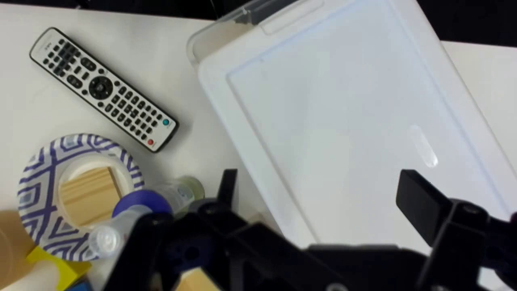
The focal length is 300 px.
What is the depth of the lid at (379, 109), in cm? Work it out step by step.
Real size ≈ 19.7 cm
Edges: (253, 179), (454, 69)
Size in pixels = √((454 - 253)² + (179 - 69)²) = 229 px
Depth = focal length × real size / size in pixels = 300 × 19.7 / 229 = 25.8 cm
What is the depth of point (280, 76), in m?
0.259
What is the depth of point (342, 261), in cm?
9.0
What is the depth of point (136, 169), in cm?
34.1
